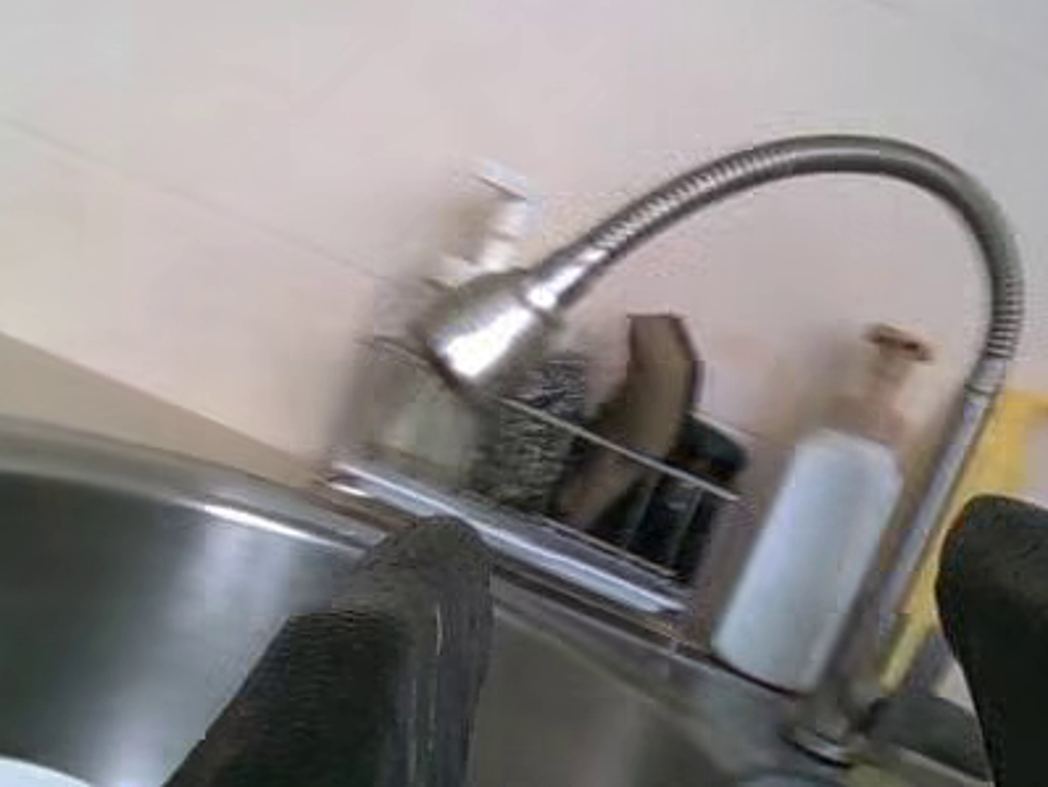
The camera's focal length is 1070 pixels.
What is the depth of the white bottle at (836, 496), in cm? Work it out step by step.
Physical size ~ 19.2 cm
Edge pixels: (758, 678), (907, 336)
Apparent size = sqrt((907 - 758)**2 + (678 - 336)**2) = 373 px
Depth = focal length * physical size / apparent size = 1070 * 19.2 / 373 = 55.1 cm
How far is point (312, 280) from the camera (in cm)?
60.2
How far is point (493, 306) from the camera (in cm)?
35.6
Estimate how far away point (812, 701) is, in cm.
49.5
